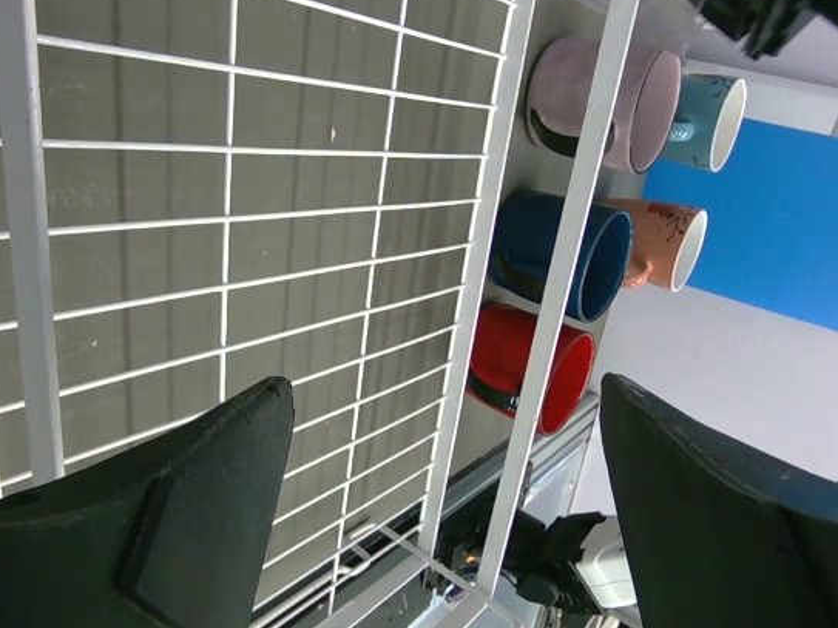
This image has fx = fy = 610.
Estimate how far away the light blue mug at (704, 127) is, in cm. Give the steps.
True size ≈ 7.6 cm
Opposite edges: (694, 165), (719, 76)
Size in pixels = √((719 − 694)² + (165 − 76)²) = 92 px
Depth = focal length × true size / size in pixels = 610 × 7.6 / 92 = 50.4 cm
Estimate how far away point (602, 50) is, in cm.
29.5
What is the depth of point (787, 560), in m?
0.06
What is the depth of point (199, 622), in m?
0.10
